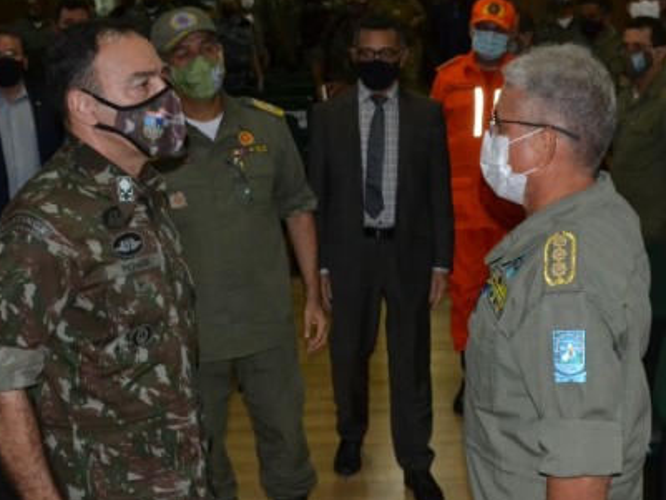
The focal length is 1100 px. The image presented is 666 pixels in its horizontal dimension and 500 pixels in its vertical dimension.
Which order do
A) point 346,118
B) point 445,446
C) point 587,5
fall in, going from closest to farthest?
point 346,118 < point 445,446 < point 587,5

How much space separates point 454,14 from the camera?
11671 mm

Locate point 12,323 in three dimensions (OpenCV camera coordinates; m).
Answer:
(-0.54, 0.12, 1.89)

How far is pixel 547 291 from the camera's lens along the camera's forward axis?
5.46 feet

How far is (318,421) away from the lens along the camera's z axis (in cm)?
494

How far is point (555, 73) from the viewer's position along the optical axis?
177 cm

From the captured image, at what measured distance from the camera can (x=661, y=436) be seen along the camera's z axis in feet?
10.1

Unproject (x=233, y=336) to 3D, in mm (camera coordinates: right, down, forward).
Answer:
(-285, 250, 3182)

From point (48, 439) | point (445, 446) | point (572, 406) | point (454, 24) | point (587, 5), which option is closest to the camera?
point (572, 406)

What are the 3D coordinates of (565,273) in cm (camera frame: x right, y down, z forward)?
(36, 4, 166)

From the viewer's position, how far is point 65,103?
2.07 meters

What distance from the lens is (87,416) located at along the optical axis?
2034 mm

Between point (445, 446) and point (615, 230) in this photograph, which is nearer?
point (615, 230)

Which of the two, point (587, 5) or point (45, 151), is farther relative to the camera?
point (587, 5)

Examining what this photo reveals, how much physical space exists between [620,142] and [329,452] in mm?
2017

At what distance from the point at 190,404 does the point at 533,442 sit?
28.9 inches

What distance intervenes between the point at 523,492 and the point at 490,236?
2.72 meters

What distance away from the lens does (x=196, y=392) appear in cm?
223

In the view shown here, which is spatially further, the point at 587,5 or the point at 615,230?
the point at 587,5

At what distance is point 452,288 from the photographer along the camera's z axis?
178 inches

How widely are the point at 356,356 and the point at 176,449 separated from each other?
1879 millimetres

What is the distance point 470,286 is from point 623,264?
272cm

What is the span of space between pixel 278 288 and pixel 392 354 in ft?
2.52
